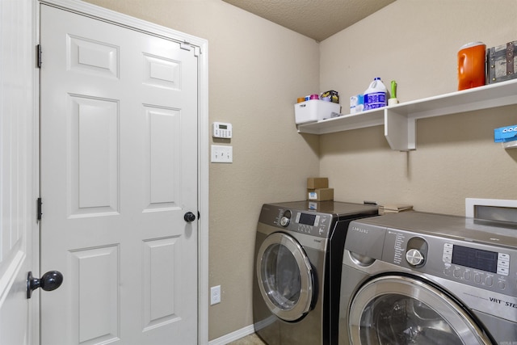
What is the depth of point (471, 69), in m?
1.400
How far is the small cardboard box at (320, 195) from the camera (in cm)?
227.0
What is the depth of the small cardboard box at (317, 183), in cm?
232.3
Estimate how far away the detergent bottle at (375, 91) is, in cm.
186.2
